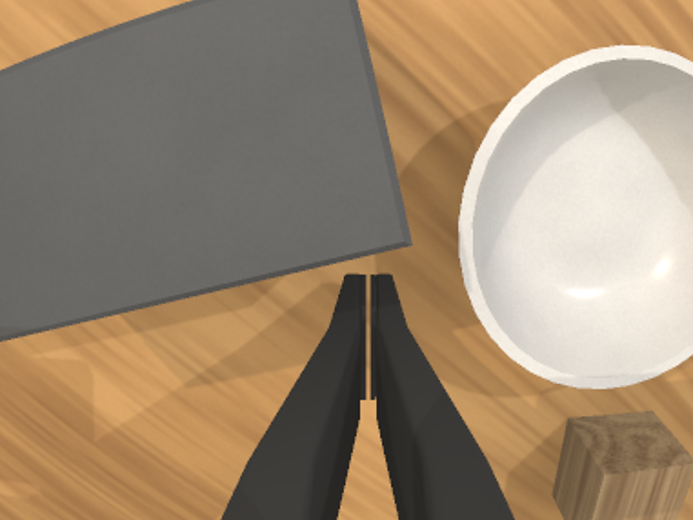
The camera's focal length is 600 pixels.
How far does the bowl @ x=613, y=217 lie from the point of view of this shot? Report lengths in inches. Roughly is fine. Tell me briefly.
Approximately 6 inches.
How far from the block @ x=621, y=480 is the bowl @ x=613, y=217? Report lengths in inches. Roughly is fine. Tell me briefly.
Somewhere around 3 inches.
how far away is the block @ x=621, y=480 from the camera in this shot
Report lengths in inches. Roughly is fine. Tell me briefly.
Its depth is about 6 inches.
